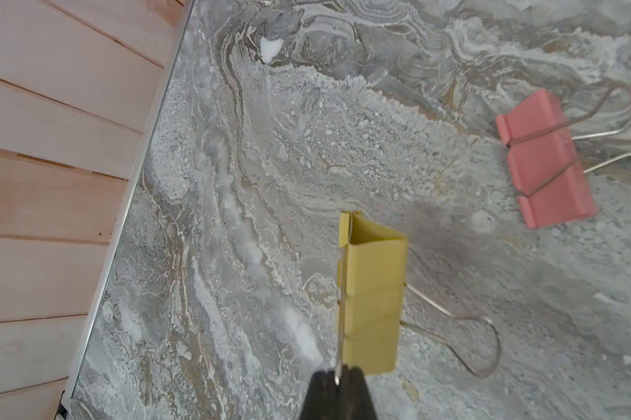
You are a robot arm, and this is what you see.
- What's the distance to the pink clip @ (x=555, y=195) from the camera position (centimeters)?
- 14.5 centimeters
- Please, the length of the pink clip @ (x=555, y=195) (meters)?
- 0.050 meters
